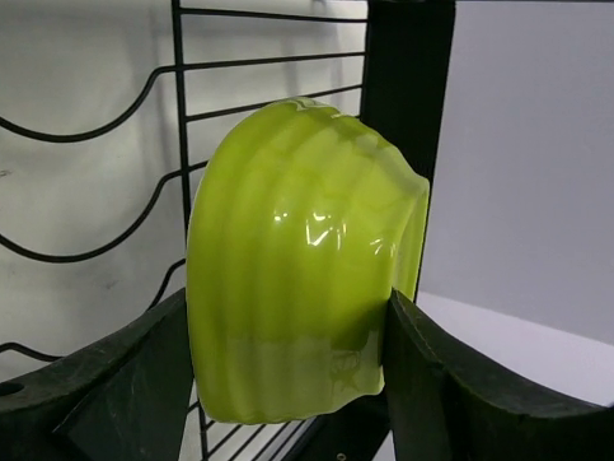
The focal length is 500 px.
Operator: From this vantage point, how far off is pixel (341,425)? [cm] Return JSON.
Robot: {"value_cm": 35.0}
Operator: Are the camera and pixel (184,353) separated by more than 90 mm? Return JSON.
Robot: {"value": true}
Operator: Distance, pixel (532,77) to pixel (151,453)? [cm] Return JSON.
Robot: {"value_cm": 35.5}
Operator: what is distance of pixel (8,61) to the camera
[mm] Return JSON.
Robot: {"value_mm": 145}
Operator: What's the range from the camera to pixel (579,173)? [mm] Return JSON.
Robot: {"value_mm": 376}
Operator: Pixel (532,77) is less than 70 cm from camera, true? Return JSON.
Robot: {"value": true}
